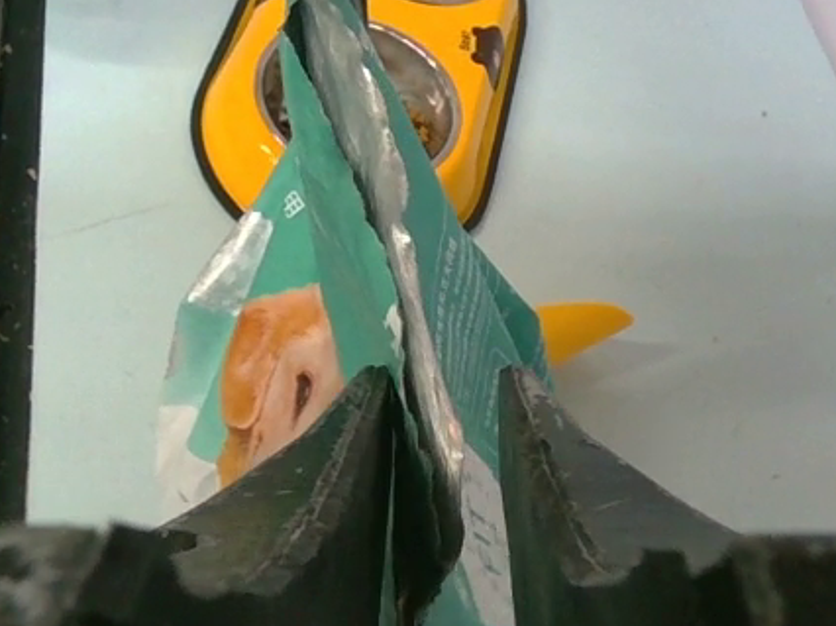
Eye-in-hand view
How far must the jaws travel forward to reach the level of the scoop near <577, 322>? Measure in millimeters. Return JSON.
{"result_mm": 230}
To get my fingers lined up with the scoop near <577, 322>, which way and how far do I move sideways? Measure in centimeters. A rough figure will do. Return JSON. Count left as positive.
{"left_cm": -8}
